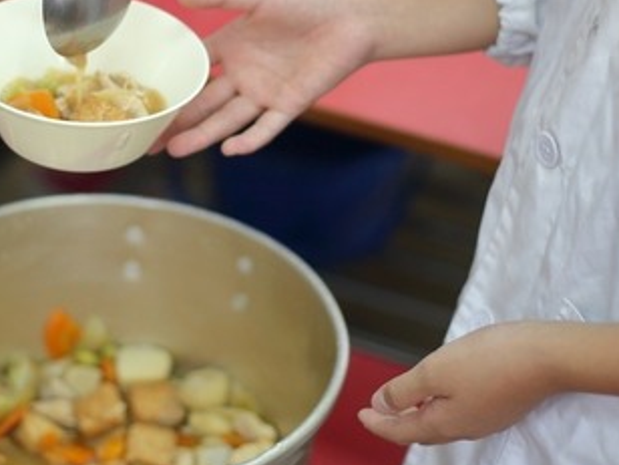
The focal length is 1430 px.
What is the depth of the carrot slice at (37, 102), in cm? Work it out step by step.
Edges: (6, 100), (61, 116)
Real size ≈ 3.7 cm
Size in pixels = √((61 - 6)² + (116 - 100)²) = 57 px
Depth = focal length × real size / size in pixels = 1430 × 3.7 / 57 = 92.8 cm
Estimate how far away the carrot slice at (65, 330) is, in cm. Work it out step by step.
Edges: (62, 309), (62, 358)
Real size ≈ 3.9 cm
Size in pixels = 358 - 309 = 49 px
Depth = focal length × real size / size in pixels = 1430 × 3.9 / 49 = 113.8 cm
